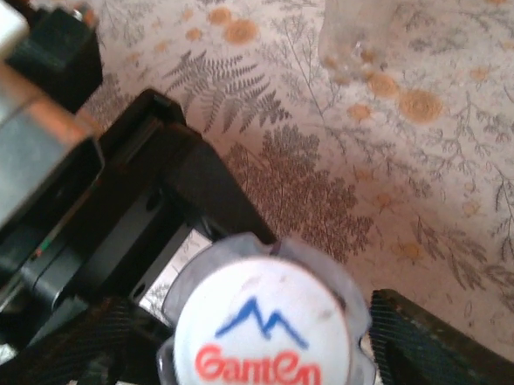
Tell me the gap between the fingertips and the white cap at (261, 333). Report lengths in cm. Digits only.
3.5

Please say if the patterned cloth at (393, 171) is on the left or right of the tool.
right

How far in front of the end effector tip, along its axis, is the patterned cloth, in cm? Digits only.
20.5

I need to line up with the red-and-white label. How far sideways, in cm?
right: 0.5

